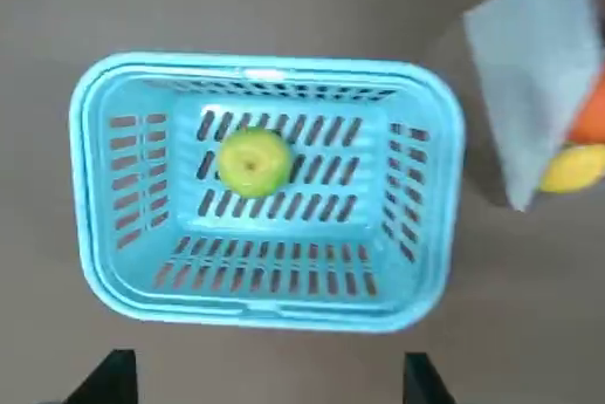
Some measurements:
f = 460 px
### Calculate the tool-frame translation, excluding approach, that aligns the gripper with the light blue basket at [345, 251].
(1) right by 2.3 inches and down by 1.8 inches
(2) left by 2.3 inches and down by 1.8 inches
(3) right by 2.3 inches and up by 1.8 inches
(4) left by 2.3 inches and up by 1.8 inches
(1)

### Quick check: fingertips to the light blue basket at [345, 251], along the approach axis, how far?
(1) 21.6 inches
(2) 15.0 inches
(2)

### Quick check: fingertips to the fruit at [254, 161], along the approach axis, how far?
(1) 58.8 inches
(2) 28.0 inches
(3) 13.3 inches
(3)

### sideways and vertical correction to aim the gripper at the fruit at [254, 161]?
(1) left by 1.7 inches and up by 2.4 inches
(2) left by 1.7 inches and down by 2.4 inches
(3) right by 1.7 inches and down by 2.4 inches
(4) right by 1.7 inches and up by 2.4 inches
(1)

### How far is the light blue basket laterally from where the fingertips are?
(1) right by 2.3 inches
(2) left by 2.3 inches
(1)

